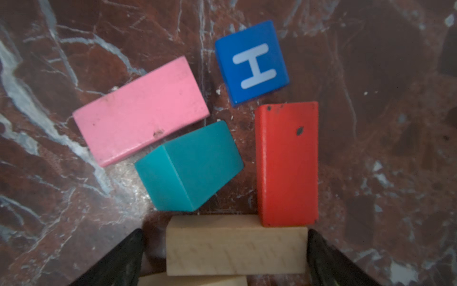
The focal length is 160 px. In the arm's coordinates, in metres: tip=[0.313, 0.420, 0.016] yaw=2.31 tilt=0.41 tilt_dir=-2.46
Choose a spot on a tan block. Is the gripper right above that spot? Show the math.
Tan block: pixel (213, 244)
Where the gripper would land: (220, 236)
Error right in the picture: about -0.004 m
Error up in the picture: about 0.001 m
Picture right, in the arm's axes = (cos(yaw), sin(yaw)) = (cos(2.31), sin(2.31)) = (-0.674, 0.739)
Picture up, in the arm's axes = (-sin(yaw), cos(yaw)) = (-0.739, -0.674)
Move = error right * picture right + error up * picture up = -0.004 * (-0.674, 0.739) + 0.001 * (-0.739, -0.674) = (0.002, -0.004) m
New position = tip + move = (0.313, 0.420) + (0.002, -0.004) = (0.315, 0.416) m
Distance to move = sqrt(0.002^2 + (-0.004)^2) = 0.004 m
Lined up (within 0.02 m)? 0.004 < 0.02, so yes
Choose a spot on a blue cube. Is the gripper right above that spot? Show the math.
Blue cube: pixel (248, 51)
Where the gripper would land: (220, 236)
Error right in the picture: about 0.014 m
Error up in the picture: about 0.093 m
Picture right, in the arm's axes = (cos(yaw), sin(yaw)) = (cos(2.31), sin(2.31)) = (-0.674, 0.739)
Picture up, in the arm's axes = (-sin(yaw), cos(yaw)) = (-0.739, -0.674)
Move = error right * picture right + error up * picture up = 0.014 * (-0.674, 0.739) + 0.093 * (-0.739, -0.674) = (-0.078, -0.052) m
New position = tip + move = (0.313, 0.420) + (-0.078, -0.052) = (0.235, 0.368) m
Distance to move = sqrt((-0.078)^2 + (-0.052)^2) = 0.094 m
Lined up (within 0.02 m)? 0.094 >= 0.02, so no
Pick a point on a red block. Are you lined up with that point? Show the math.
Red block: pixel (286, 123)
Where the gripper would land: (220, 236)
Error right in the picture: about 0.033 m
Error up in the picture: about 0.060 m
Picture right, in the arm's axes = (cos(yaw), sin(yaw)) = (cos(2.31), sin(2.31)) = (-0.674, 0.739)
Picture up, in the arm's axes = (-sin(yaw), cos(yaw)) = (-0.739, -0.674)
Move = error right * picture right + error up * picture up = 0.033 * (-0.674, 0.739) + 0.060 * (-0.739, -0.674) = (-0.067, -0.016) m
New position = tip + move = (0.313, 0.420) + (-0.067, -0.016) = (0.246, 0.404) m
Distance to move = sqrt((-0.067)^2 + (-0.016)^2) = 0.069 m
Lined up (within 0.02 m)? 0.069 >= 0.02, so no
